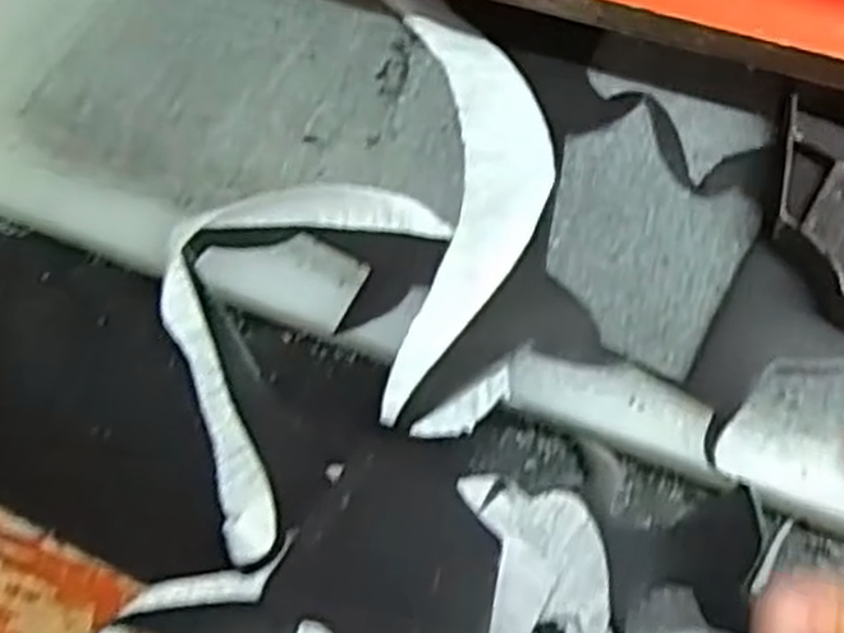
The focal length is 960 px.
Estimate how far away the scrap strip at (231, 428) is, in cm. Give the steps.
Edge pixels: (428, 208), (229, 562)
Actual size ≈ 20.5 cm
Apparent size = √((428 − 229)² + (562 − 208)²) = 406 px
Depth = focal length × actual size / apparent size = 960 × 20.5 / 406 = 48.5 cm
